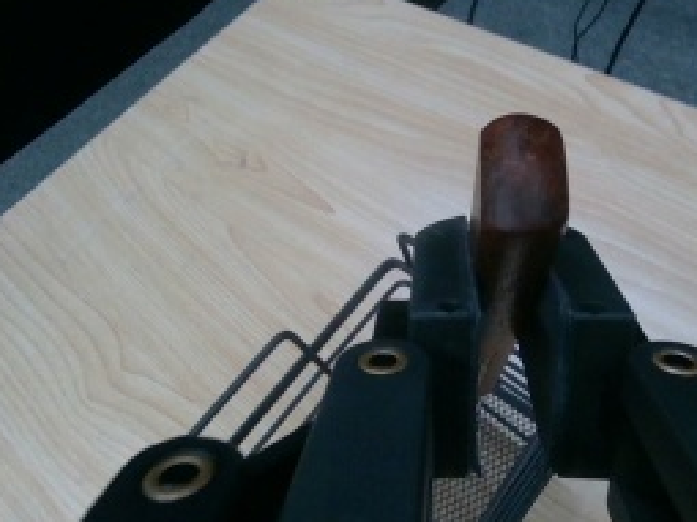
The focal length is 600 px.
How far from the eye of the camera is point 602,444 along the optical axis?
78 millimetres

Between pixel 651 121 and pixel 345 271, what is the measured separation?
226mm

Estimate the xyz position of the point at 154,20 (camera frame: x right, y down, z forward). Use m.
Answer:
(-0.434, -0.548, 1.408)

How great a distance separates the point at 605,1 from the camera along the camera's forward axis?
1.293 m

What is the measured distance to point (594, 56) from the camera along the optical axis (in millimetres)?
1221

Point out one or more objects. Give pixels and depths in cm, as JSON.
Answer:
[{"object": "wooden handle", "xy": [520, 209], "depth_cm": 7.6}]

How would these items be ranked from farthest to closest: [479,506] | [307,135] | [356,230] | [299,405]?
[307,135]
[356,230]
[299,405]
[479,506]

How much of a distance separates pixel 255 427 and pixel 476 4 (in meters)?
1.336

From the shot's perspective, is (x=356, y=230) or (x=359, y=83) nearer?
(x=356, y=230)

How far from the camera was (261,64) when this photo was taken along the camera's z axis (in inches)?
20.24

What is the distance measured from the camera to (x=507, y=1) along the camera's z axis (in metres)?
1.384

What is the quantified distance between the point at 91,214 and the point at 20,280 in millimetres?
66

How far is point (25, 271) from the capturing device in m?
0.466

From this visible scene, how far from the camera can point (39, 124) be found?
1.341 metres

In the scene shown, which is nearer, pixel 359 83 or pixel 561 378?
pixel 561 378

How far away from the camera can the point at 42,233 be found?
48.3 cm

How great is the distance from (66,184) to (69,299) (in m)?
0.113

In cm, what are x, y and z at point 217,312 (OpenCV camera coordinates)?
(-8.1, 3.3, 39.6)
